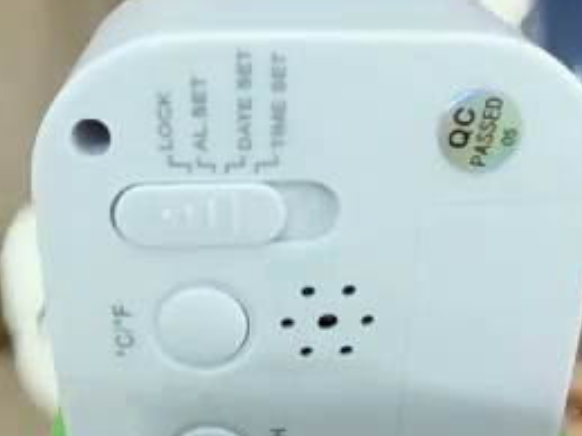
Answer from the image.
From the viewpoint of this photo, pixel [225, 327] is 9.2 cm away.
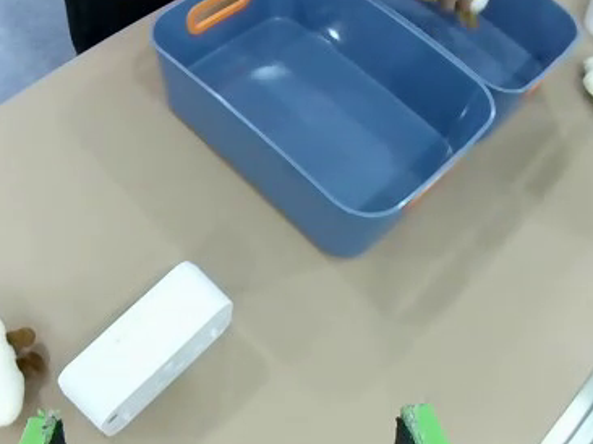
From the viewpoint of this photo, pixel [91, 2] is 74.6 cm away.
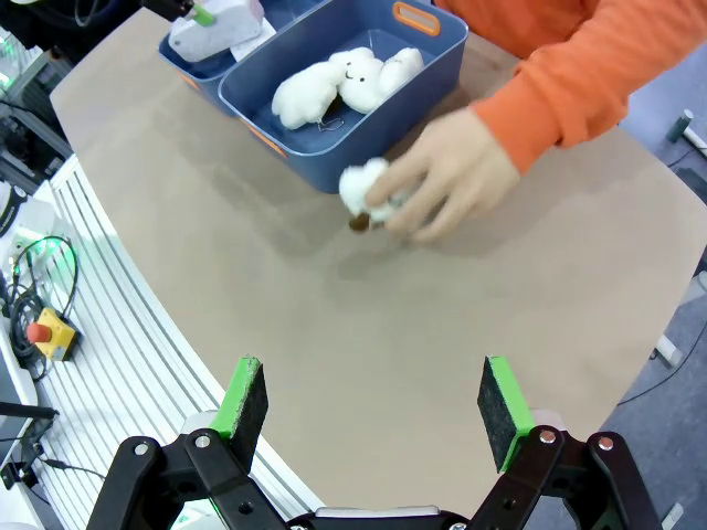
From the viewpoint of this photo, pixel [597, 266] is 39.7 cm away.
